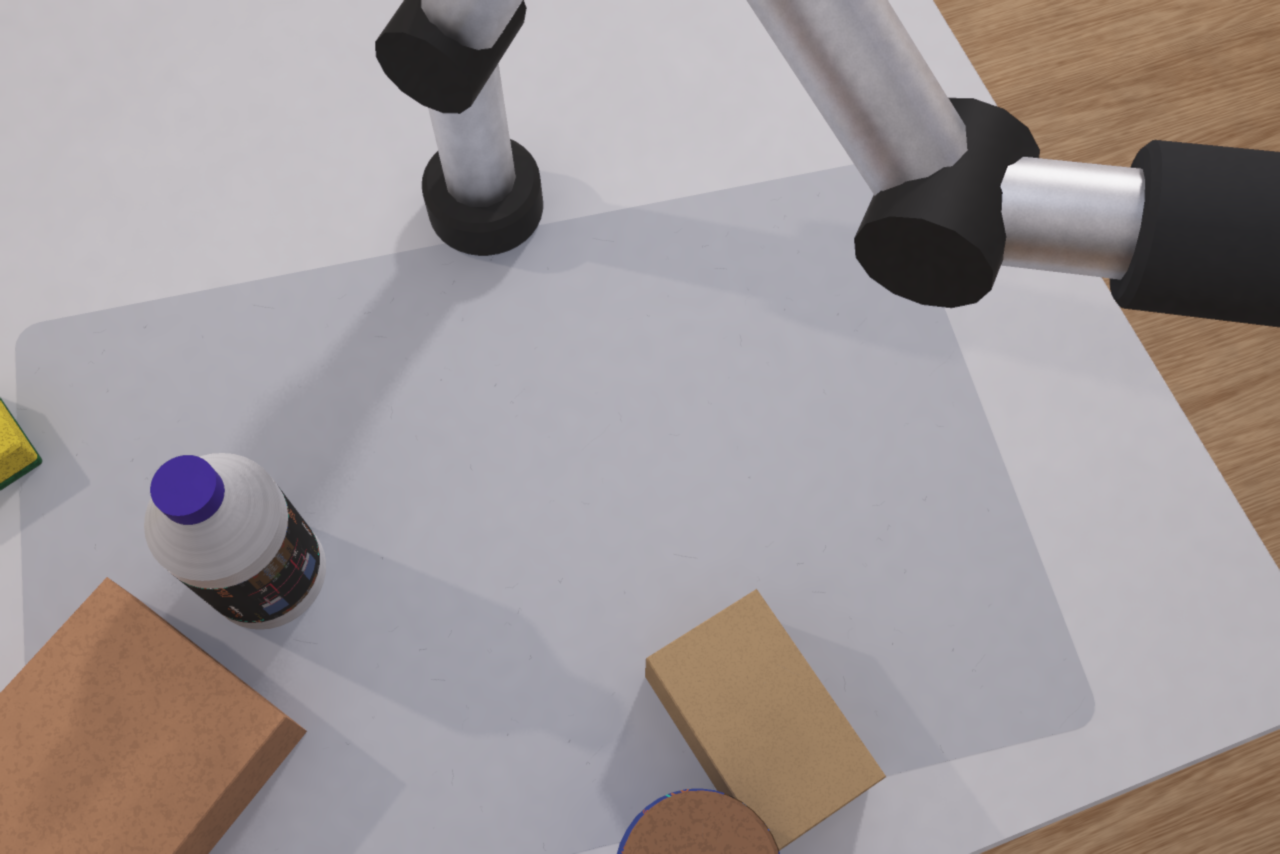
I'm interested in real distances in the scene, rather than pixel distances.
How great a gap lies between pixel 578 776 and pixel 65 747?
0.844 feet

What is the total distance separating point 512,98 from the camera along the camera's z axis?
810 mm

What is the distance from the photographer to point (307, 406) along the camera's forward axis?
0.717 meters

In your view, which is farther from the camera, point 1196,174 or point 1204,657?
point 1204,657

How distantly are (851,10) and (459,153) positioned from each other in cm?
30.9

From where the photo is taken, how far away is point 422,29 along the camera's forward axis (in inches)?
23.16

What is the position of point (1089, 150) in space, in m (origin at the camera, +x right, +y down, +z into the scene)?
(0.605, -0.372, 1.605)

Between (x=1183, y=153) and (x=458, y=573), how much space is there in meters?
0.426

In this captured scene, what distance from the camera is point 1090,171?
456mm

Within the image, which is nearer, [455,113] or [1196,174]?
[1196,174]

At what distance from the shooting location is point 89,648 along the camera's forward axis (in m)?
0.613

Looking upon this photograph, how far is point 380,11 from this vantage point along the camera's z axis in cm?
84.0

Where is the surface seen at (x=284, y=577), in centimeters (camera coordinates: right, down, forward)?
(-18.4, 7.8, 61.7)

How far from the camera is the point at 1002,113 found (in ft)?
1.519

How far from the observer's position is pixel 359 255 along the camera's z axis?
0.760 metres

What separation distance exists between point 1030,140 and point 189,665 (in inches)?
18.55

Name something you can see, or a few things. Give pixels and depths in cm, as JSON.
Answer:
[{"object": "bottle", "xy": [234, 539], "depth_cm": 56.9}]

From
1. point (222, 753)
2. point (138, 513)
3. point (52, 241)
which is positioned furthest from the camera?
point (52, 241)
